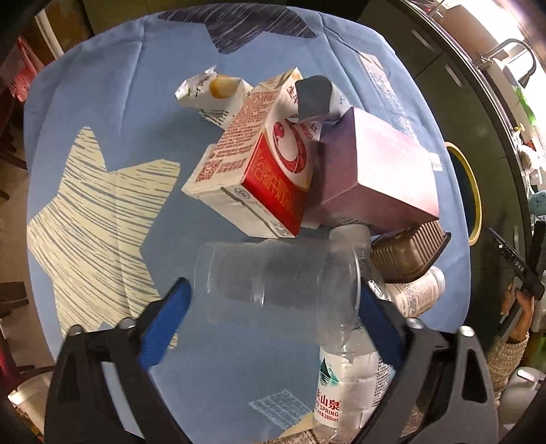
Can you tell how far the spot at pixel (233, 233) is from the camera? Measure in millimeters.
156
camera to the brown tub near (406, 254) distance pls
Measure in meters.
0.118
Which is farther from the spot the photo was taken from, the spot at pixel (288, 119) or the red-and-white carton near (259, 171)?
spot at pixel (288, 119)
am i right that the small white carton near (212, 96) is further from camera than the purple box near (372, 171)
Yes
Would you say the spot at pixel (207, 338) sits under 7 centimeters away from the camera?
No
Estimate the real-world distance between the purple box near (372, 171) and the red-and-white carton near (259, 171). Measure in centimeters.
5.5
